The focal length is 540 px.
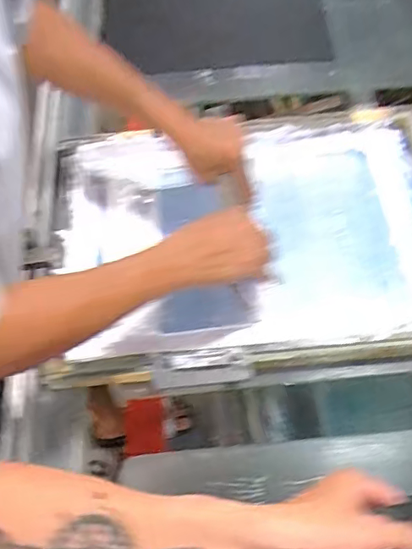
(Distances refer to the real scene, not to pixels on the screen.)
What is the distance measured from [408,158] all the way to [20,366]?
26.65 inches

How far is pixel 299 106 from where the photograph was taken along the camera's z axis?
1025 mm

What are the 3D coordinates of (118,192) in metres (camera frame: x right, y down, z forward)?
(-0.133, -0.124, 0.844)

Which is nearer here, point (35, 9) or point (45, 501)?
point (45, 501)

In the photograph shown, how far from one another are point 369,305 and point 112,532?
0.481 m

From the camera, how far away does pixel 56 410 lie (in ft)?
2.225

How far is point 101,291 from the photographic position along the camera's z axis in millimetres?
479

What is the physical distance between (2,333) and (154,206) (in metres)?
0.424

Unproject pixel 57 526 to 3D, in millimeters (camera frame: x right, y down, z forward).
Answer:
(-97, 166, 351)

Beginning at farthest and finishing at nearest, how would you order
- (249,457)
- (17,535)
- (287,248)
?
(287,248) → (249,457) → (17,535)

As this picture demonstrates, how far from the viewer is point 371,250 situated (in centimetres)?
75.9

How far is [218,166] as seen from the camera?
71.2cm

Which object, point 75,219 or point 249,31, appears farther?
point 249,31

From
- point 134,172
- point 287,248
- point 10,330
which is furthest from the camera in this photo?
point 134,172

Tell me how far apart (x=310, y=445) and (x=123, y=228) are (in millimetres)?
398

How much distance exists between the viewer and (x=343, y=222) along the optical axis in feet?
2.609

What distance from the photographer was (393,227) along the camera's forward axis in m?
0.779

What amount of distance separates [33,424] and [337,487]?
415 millimetres

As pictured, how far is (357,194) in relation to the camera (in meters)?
0.823

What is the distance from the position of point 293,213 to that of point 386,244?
143 millimetres

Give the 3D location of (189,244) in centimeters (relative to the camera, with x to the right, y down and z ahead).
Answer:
(-1.7, -3.2, 60.0)

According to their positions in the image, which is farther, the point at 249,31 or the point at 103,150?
the point at 249,31

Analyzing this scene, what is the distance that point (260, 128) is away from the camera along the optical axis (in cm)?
88.5
